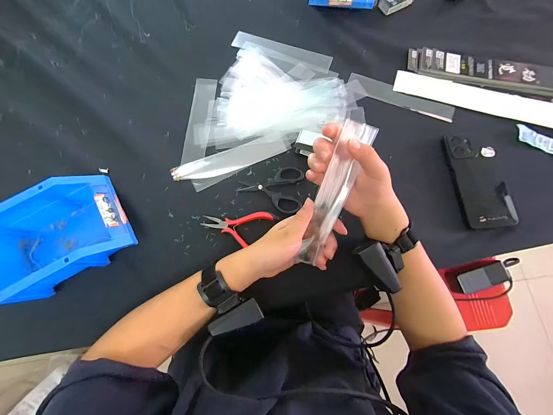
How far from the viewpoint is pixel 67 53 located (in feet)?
1.544

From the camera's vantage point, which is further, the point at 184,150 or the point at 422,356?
the point at 184,150

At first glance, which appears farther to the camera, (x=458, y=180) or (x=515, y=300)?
(x=515, y=300)

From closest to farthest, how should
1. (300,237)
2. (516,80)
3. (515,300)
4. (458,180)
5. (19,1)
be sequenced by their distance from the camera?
1. (300,237)
2. (458,180)
3. (516,80)
4. (19,1)
5. (515,300)

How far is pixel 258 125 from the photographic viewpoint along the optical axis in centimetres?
42.8

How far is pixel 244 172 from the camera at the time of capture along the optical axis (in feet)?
1.350

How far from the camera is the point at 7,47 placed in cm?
46.8

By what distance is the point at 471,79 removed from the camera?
44.1 cm

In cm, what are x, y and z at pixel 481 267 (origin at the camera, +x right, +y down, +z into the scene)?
(54.0, 15.7, 62.3)

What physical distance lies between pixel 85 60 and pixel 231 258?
50.5 cm

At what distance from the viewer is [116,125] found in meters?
0.436

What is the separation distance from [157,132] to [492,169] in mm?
582

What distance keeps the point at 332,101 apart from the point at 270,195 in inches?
8.17

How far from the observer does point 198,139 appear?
16.74 inches

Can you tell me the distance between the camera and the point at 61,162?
0.423 m

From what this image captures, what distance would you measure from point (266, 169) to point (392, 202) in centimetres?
20.8

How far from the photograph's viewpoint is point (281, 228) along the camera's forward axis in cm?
31.4

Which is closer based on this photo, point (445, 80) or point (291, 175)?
point (291, 175)

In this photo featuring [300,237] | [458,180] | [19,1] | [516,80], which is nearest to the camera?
[300,237]

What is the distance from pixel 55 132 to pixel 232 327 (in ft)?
1.539

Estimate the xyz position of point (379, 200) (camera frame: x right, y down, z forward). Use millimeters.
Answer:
(130, -9, 299)

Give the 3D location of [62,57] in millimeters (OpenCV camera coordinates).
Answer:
(-422, -296, 466)

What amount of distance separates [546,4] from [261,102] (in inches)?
25.63
